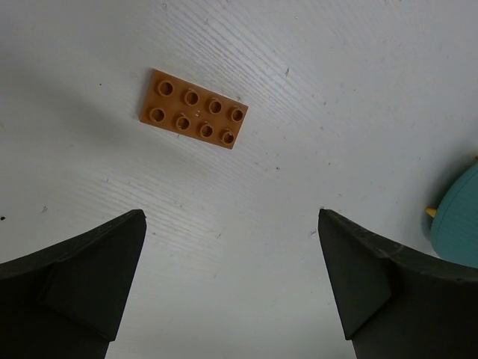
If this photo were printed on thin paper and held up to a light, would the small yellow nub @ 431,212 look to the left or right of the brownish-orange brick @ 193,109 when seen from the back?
left
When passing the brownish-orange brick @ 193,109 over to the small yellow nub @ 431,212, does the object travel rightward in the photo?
yes
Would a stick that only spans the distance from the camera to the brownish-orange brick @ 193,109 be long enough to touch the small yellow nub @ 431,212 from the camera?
no
